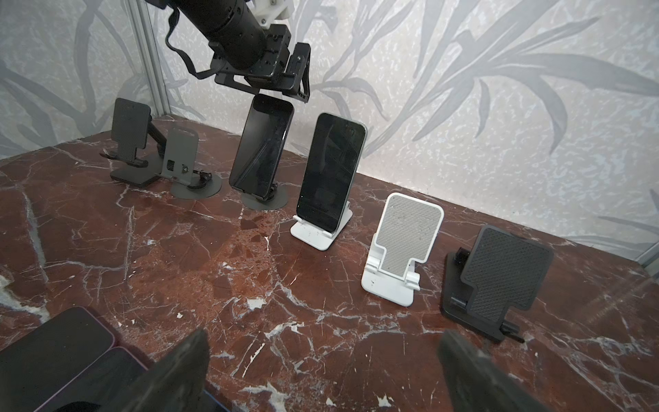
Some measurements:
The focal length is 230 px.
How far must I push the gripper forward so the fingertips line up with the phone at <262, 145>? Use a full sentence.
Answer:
The along-axis distance from the fingertips to the phone at <262, 145> works out to 0.306 m.
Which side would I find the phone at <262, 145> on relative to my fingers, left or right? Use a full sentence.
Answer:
With the gripper as reference, the phone at <262, 145> sits to the left.
